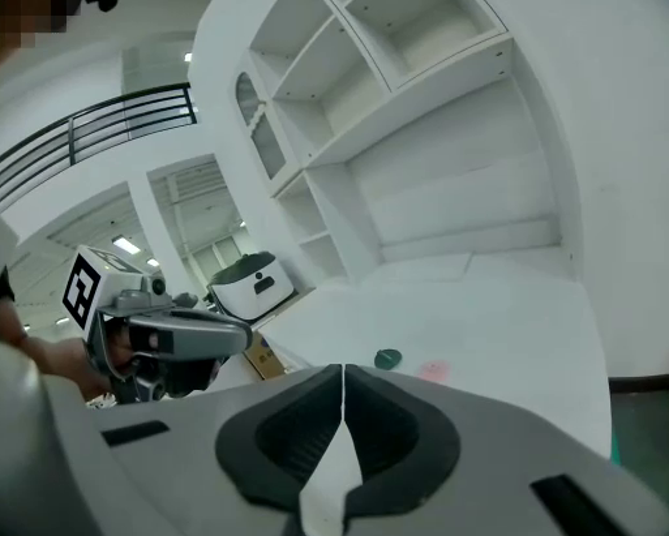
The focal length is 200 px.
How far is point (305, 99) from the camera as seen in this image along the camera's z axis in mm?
687

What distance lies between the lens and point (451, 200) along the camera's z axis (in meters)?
0.589

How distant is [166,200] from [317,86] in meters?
3.023

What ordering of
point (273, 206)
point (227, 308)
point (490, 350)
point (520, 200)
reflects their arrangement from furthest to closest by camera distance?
point (273, 206) > point (227, 308) > point (520, 200) > point (490, 350)

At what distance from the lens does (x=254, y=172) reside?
1.418 metres

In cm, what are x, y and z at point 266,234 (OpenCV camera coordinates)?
(-62.9, -31.3, 176.1)

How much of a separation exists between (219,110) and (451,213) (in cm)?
209.6

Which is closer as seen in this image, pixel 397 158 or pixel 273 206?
pixel 397 158

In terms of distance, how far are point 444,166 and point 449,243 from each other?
273 mm

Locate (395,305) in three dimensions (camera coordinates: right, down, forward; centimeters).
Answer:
(17.4, 10.8, 53.8)

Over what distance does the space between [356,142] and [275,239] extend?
1.231m

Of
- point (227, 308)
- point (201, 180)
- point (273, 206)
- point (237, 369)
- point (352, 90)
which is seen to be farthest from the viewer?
point (201, 180)

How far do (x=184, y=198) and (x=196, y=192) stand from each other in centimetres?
21.9

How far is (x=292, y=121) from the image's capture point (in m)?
0.657

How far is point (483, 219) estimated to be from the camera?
21.24 inches

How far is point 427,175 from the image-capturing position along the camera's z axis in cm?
61.2

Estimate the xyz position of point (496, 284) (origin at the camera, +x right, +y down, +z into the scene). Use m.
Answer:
(0.402, 0.043, 0.403)

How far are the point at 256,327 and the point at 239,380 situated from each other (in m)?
0.406

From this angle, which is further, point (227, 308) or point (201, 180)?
point (201, 180)

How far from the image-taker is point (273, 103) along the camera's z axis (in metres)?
0.608

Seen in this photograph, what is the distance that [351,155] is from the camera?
2.476ft

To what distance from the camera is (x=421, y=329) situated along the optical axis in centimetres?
40.2

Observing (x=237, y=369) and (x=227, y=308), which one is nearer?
(x=237, y=369)
